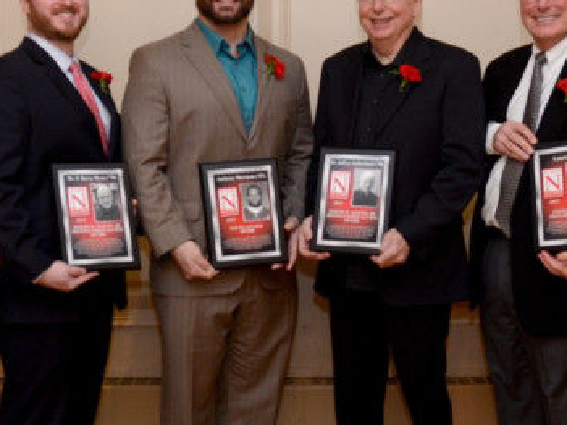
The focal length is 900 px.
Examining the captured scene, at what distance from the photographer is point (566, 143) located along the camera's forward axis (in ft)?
8.02

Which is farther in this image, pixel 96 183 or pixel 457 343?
pixel 457 343

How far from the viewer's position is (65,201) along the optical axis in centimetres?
251

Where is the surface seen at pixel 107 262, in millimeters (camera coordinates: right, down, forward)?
(-499, 143, 2545)

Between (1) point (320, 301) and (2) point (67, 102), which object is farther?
(1) point (320, 301)

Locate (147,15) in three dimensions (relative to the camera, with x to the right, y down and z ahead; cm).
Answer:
(-52, -75, 349)

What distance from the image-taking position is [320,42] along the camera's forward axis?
3.50 metres

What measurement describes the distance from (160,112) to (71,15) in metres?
0.37

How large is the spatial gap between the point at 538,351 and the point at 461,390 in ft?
2.99

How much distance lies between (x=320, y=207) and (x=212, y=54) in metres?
0.56

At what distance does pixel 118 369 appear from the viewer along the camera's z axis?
3.55m

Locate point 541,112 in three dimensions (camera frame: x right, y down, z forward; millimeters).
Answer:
(748, -289, 2609)

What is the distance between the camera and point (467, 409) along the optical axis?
347 centimetres

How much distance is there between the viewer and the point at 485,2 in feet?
11.4

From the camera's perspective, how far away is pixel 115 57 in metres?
3.52

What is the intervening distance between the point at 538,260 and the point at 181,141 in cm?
110

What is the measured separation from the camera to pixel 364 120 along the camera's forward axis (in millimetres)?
2722

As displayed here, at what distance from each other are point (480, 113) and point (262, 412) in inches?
46.4

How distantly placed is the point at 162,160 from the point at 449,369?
5.10ft

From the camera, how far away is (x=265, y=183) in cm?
268

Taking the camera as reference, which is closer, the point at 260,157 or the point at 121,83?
the point at 260,157
